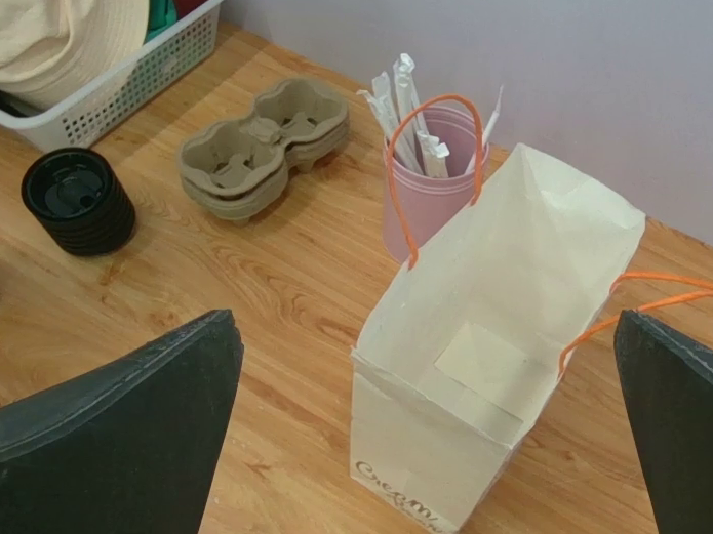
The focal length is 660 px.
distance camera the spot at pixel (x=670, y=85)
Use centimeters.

around 65.0 cm

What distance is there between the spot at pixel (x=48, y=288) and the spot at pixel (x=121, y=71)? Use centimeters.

around 26.4 cm

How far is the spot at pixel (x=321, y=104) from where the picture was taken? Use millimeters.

around 826 mm

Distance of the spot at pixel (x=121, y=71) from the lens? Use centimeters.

around 80.3 cm

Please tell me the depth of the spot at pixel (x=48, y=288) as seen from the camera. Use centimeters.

around 75.4 cm

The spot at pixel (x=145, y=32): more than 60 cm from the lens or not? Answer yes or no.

yes

